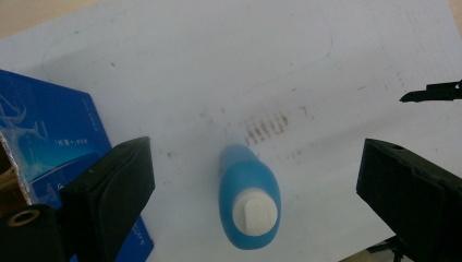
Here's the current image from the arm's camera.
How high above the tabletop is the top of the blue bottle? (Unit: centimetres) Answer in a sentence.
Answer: Measured up from the tabletop, the highest point of the blue bottle is at 19.1 centimeters.
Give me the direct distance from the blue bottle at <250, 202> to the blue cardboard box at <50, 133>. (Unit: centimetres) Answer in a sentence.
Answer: Between the blue bottle at <250, 202> and the blue cardboard box at <50, 133>, the distance is 20.7 centimeters.
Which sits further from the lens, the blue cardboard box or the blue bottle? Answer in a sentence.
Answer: Of the two, the blue bottle and the blue cardboard box, the farther is the blue cardboard box.
